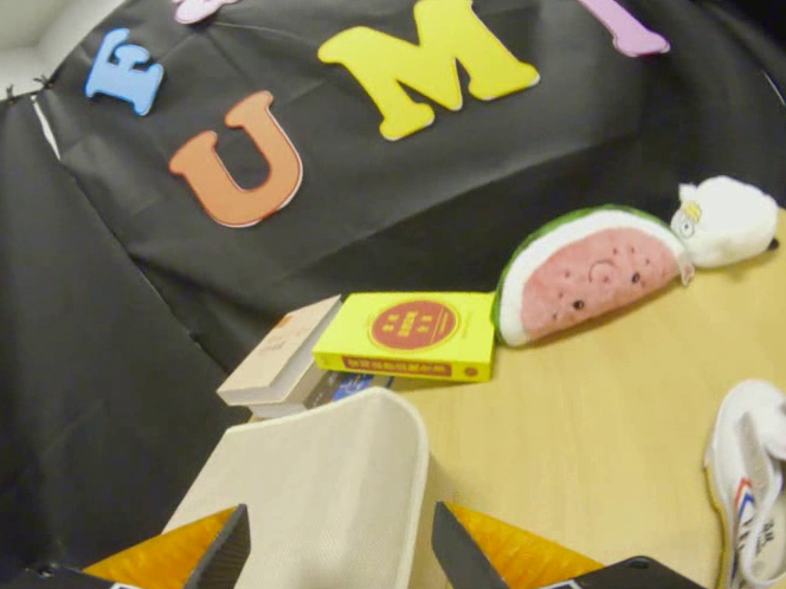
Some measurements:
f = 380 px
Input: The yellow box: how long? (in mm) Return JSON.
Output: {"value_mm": 263}
